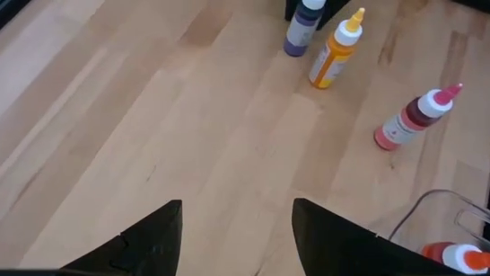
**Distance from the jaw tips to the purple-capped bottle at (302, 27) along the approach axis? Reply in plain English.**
The axial distance from the jaws to the purple-capped bottle at (302, 27) is 33.5 centimetres.

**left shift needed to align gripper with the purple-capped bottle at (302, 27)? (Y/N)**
N.

